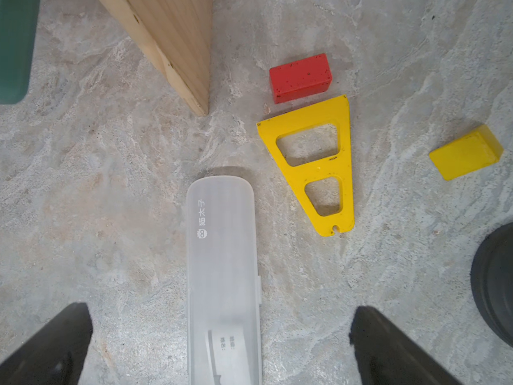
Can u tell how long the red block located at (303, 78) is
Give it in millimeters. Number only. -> 60
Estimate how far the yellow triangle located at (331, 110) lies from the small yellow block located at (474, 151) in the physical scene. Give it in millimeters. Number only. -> 127
